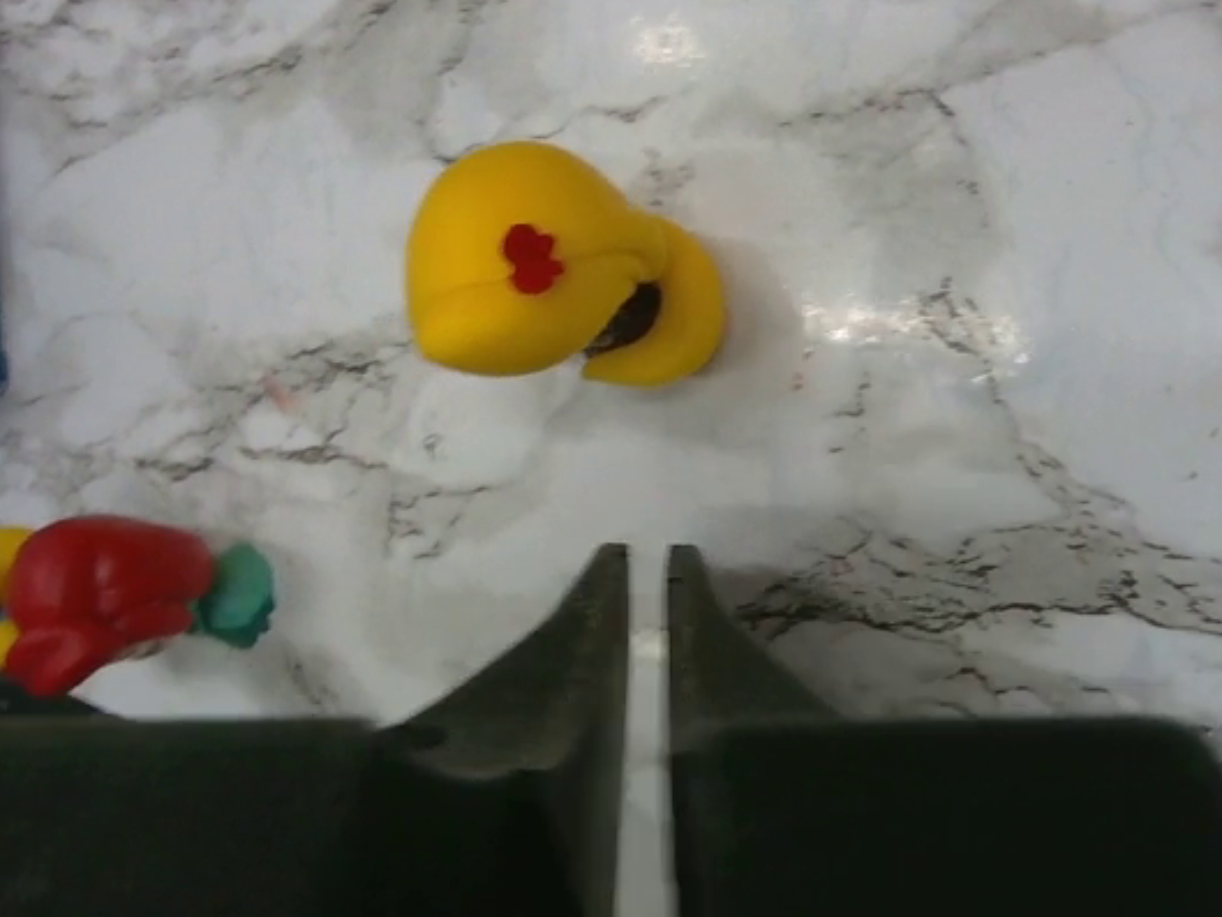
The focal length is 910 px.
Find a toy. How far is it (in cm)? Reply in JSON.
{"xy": [534, 271], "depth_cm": 11.9}
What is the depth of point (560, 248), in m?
0.12
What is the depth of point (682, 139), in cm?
16.9
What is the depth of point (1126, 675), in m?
0.13
